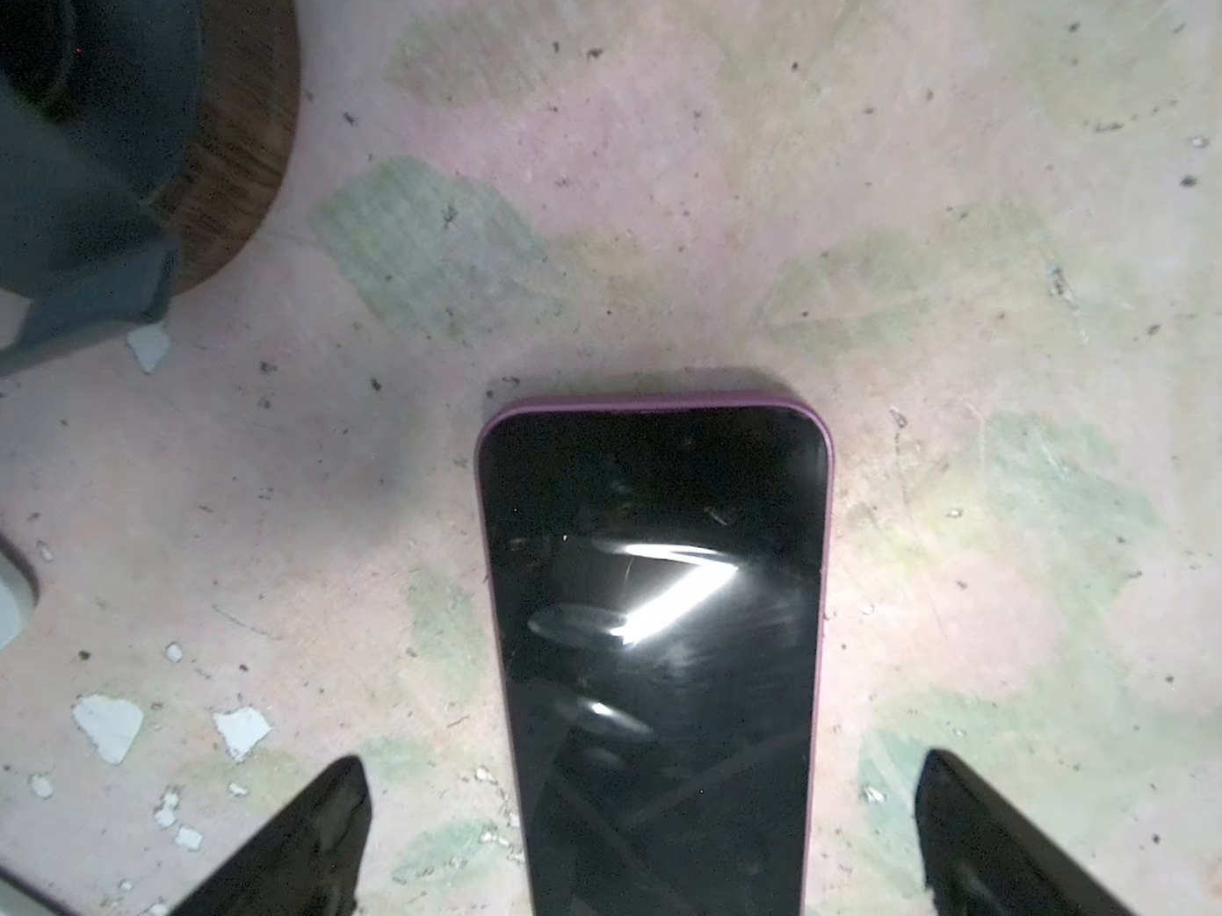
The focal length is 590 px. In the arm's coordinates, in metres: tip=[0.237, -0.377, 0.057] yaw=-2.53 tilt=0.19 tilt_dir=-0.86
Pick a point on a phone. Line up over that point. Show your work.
Phone: pixel (654, 637)
Going straight down, the gripper lands at: (645, 632)
Gap right in the picture ≈ 0.002 m
Gap up in the picture ≈ -0.001 m
Picture right, in the arm's axes = (cos(yaw), sin(yaw)) = (cos(-2.53), sin(-2.53)) = (-0.819, -0.574)
Picture up, in the arm's axes = (-sin(yaw), cos(yaw)) = (0.574, -0.819)
Move = gap right × picture right + gap up × picture up = 0.002 × (-0.819, -0.574) + (-0.001) × (0.574, -0.819) = (-0.002, 0.000) m
New position = tip + move = (0.237, -0.377) + (-0.002, 0.000) = (0.235, -0.377) m
Length of the move = √((-0.002)² + 0.000²) = 0.002 m
Lined up before moving (within 0.02 m)? 0.002 < 0.02, so yes
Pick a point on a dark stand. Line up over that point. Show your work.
Dark stand: pixel (91, 92)
Going straight down, the gripper lands at: (645, 632)
Gap right in the picture ≈ -0.090 m
Gap up in the picture ≈ 0.097 m
Picture right, in the arm's axes = (cos(yaw), sin(yaw)) = (cos(-2.53), sin(-2.53)) = (-0.819, -0.574)
Picture up, in the arm's axes = (-sin(yaw), cos(yaw)) = (0.574, -0.819)
Move = gap right × picture right + gap up × picture up = -0.090 × (-0.819, -0.574) + 0.097 × (0.574, -0.819) = (0.129, -0.028) m
New position = tip + move = (0.237, -0.377) + (0.129, -0.028) = (0.366, -0.405) m
Length of the move = √(0.129² + (-0.028)²) = 0.132 m
Lined up before moving (within 0.02 m)? 0.132 ≥ 0.02, so no
